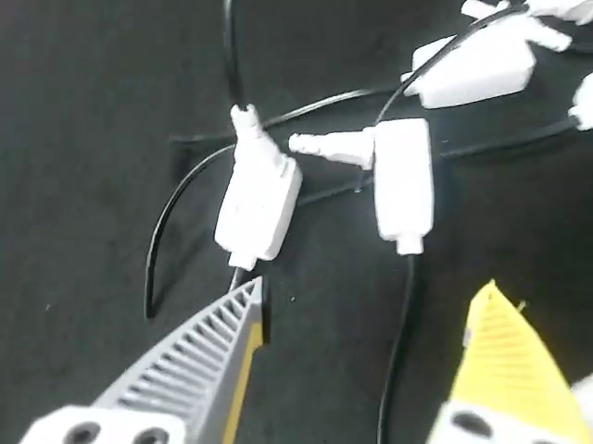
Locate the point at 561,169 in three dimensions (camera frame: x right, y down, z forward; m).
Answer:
(0.122, -0.021, 0.188)

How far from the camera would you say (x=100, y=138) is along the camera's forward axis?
253 millimetres

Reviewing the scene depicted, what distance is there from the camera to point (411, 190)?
16.9 cm

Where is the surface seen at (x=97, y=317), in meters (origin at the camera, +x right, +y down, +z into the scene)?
(-0.096, 0.051, 0.215)

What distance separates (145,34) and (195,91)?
6.2 centimetres

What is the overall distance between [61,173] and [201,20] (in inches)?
5.00

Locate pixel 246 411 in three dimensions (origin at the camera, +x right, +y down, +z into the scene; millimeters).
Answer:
(-18, 85, 184)

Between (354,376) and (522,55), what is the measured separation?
16.1 centimetres

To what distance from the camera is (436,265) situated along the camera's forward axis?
186 mm

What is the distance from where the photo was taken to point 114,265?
22.2cm

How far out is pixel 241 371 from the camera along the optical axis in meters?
0.102

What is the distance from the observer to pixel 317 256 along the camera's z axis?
0.200 metres

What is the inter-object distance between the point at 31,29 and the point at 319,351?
29.9cm

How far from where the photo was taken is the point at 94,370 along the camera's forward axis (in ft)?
0.675

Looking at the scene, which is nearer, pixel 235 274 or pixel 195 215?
pixel 235 274

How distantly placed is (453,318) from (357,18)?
0.558 feet

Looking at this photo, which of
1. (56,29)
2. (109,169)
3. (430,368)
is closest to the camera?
(430,368)

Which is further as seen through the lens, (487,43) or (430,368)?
(487,43)

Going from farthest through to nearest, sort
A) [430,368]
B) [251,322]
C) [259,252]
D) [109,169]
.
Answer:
[109,169] > [259,252] > [430,368] > [251,322]

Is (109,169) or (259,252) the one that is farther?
(109,169)

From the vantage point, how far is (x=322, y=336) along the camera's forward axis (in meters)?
0.187

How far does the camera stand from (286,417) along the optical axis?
180 mm

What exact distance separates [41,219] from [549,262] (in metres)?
0.260
